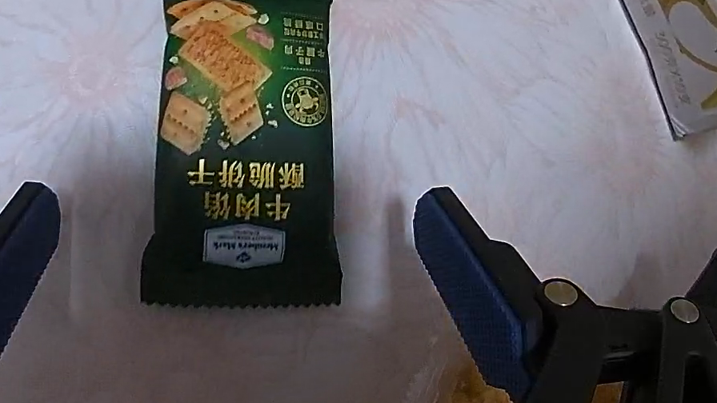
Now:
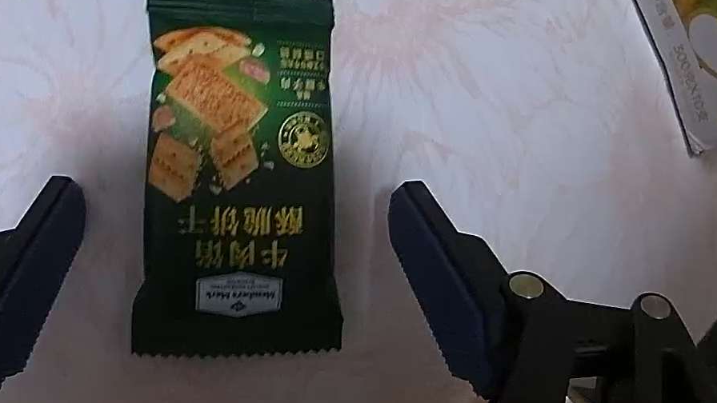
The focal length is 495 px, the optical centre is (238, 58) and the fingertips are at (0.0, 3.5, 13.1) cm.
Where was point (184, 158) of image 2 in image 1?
[194, 115]
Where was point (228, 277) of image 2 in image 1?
[234, 228]
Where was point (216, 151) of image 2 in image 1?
[225, 109]
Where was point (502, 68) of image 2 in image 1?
[488, 45]
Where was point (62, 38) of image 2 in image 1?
[81, 7]
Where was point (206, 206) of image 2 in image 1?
[215, 159]
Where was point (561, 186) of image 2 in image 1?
[547, 160]
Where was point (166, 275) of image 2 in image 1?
[175, 225]
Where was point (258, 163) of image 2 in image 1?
[262, 121]
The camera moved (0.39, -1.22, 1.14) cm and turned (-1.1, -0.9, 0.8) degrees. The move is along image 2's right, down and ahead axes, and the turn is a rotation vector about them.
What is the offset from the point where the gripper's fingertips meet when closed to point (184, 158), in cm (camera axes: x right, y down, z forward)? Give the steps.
Same point in image 1: (194, 115)
Lens distortion: small
Without the rotation = (194, 115) rotated by (1.1, 0.9, -0.8) degrees = (203, 106)
Parallax in y = 106 − 158 = -52 px
Pixels from centre = 106 − 58 = 48 px
Depth = (focal length × move down − pixels from centre × move ahead) / parallax = (495 × (-1.22) − 48 × 1.14) / (-52) = (-603.9 − 54.72) / (-52) = -658.62 / (-52) = 12.7 cm
Right of the camera = (x − centre x) × depth / focal length = (184 − 238) × 12.7 / 495 = -1.4 cm
Down from the camera = (y − centre y) × depth / focal length = (158 − 58) × 12.7 / 495 = 2.6 cm
From the fingertips = (right, down, depth) − fingertips = (-1.4, 2.6, 12.7) − (0.0, 3.5, 13.1) = (-1.4, -0.9, -0.4) cm
Between the fingers? yes
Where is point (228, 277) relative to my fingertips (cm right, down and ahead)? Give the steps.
Same point in image 1: (234, 228)
Lens distortion: too large to triangulate
Depth ≈ 11.3 cm
Right of the camera ≈ -0.3 cm
Down from the camera ≈ 5.4 cm
From the fingertips = (right, down, depth) − fingertips = (-0.3, 5.4, 11.3) − (0.0, 3.5, 13.1) = (-0.3, 1.9, -1.8) cm
Between the fingers? maybe
